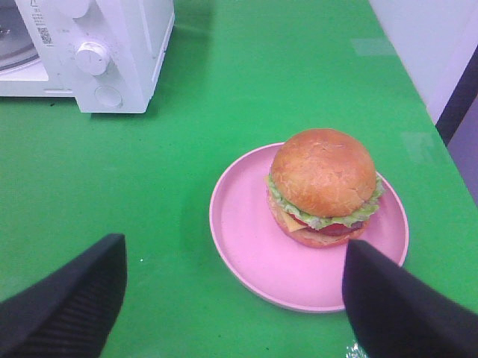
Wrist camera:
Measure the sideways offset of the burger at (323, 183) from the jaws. Right by 7.6 cm
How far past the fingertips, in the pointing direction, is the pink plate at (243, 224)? ~24.9 cm
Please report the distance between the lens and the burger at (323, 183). ~32.3 cm
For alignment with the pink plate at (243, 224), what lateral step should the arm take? Right by 0.9 cm
